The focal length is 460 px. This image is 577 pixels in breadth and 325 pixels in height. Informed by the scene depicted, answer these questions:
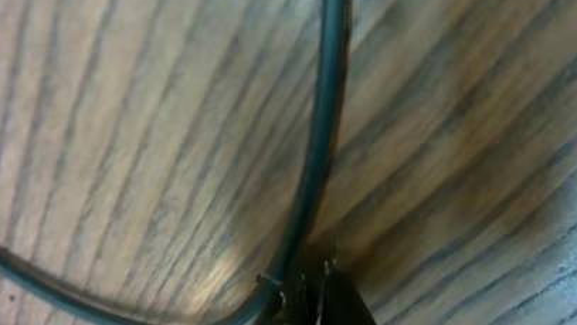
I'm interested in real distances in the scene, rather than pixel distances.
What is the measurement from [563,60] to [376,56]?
30 millimetres

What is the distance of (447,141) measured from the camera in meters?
0.080

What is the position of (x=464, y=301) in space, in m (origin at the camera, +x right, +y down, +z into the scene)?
(0.035, 0.028, 0.092)

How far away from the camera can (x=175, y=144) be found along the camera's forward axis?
0.102m

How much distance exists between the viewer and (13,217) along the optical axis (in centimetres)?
13.1

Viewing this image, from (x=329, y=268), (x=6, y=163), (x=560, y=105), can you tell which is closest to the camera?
(x=560, y=105)

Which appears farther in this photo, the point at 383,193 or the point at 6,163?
the point at 6,163

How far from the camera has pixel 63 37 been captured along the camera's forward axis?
0.335 feet

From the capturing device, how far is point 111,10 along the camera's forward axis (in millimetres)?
95

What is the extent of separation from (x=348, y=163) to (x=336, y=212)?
0.011m

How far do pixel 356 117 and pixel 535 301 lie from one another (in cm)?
4.9

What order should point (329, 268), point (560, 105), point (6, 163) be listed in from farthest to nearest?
1. point (6, 163)
2. point (329, 268)
3. point (560, 105)

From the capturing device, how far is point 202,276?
0.114m

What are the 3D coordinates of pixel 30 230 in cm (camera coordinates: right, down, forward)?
(-6.9, 1.8, 13.0)

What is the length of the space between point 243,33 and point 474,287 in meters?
0.067

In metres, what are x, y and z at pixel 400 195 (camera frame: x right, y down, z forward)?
(0.022, 0.006, 0.088)

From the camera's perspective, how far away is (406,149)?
0.084 metres

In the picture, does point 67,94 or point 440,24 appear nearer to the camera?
point 440,24

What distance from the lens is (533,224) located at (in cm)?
8.1

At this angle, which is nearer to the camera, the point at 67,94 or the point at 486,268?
the point at 486,268

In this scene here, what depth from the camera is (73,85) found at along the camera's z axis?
10.6 centimetres

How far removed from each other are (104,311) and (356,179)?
0.277 feet

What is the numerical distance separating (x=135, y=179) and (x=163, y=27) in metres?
0.037
